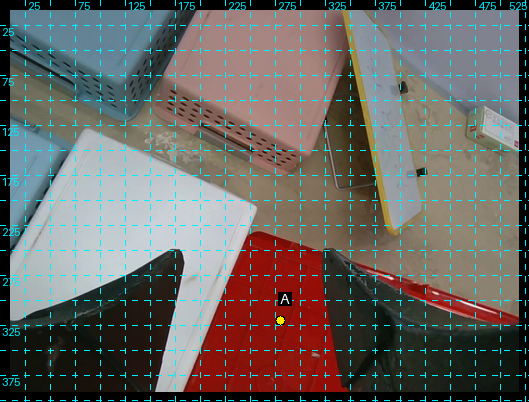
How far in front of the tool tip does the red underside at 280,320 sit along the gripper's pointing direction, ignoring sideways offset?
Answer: approximately 4.7 cm
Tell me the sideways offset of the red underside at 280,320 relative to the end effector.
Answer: right 2.2 cm
